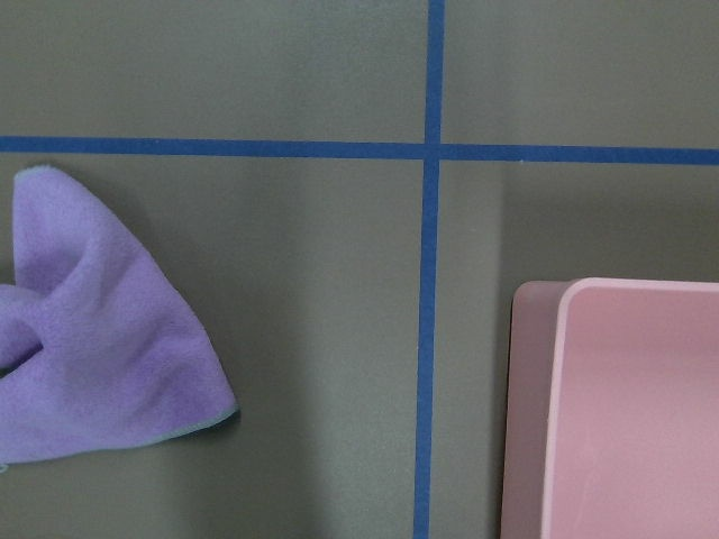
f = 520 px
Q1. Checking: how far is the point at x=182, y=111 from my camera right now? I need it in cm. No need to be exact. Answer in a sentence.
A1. In this image, the depth of the point at x=182, y=111 is roughly 33 cm.

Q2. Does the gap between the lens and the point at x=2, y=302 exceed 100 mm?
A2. Yep

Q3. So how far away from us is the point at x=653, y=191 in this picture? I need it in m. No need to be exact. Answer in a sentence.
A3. The distance from the camera to the point at x=653, y=191 is 0.33 m.

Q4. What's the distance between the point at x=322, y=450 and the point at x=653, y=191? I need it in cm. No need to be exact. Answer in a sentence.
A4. In the real scene, the point at x=322, y=450 and the point at x=653, y=191 are separated by 27 cm, point to point.

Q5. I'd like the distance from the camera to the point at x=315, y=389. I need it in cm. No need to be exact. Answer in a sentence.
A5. Looking through the camera, the point at x=315, y=389 is about 34 cm away.

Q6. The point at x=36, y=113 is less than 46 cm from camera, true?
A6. Yep

